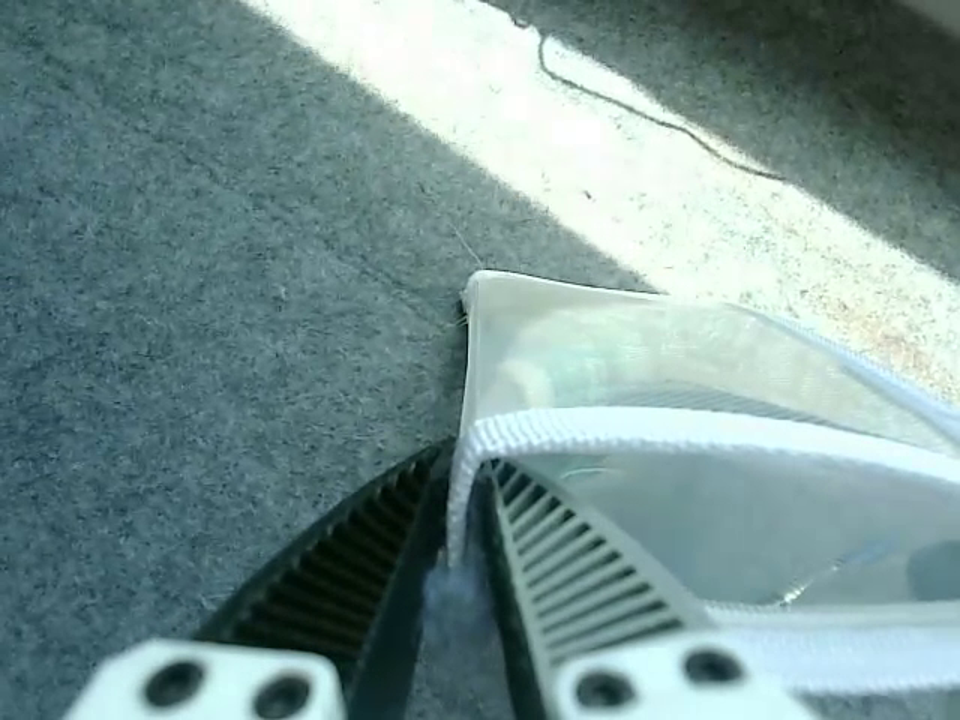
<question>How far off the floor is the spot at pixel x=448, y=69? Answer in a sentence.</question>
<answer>Its height is 0.0 cm.</answer>
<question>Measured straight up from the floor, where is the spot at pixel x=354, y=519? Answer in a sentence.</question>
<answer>Its height is 17.8 cm.</answer>
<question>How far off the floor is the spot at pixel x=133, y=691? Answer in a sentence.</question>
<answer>Its height is 21.4 cm.</answer>
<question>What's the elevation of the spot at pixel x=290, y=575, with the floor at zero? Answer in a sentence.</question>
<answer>It's 19.2 cm up.</answer>
